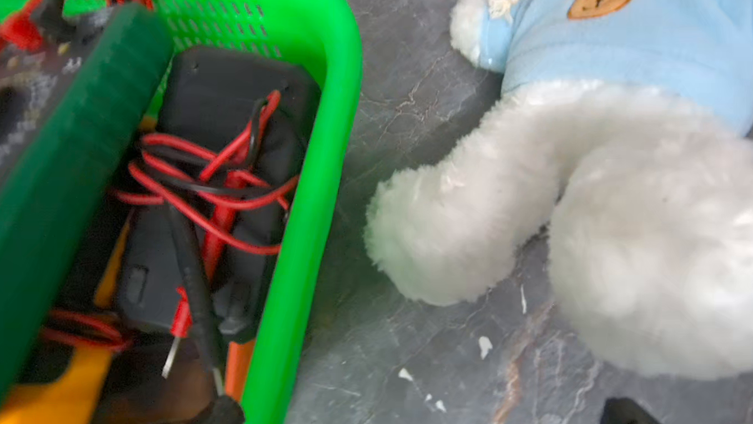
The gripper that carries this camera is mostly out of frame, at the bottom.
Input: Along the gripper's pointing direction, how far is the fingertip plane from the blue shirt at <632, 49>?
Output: 11.9cm
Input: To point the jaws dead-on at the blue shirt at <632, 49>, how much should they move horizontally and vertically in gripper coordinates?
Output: Right by 9.1cm, up by 6.9cm
